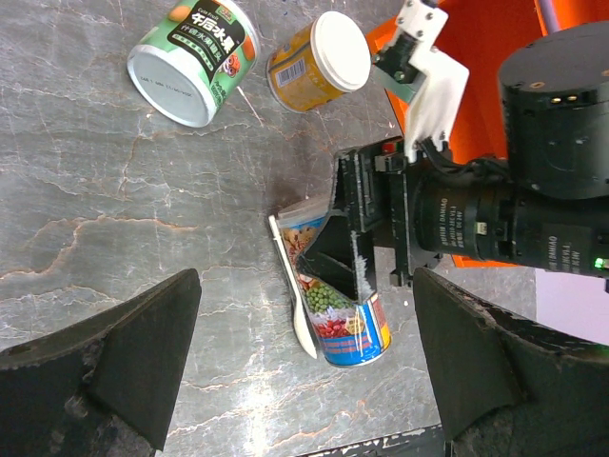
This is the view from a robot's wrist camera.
**If you stood facing the lens, would the yellow white-lidded can near column 324, row 64 be on your right compared to the green can near column 188, row 62?**
no

**To tap the green can near column 188, row 62 on the edge nearest to the gripper, which edge should the gripper aim for, left or right as seen by the camera?**
right

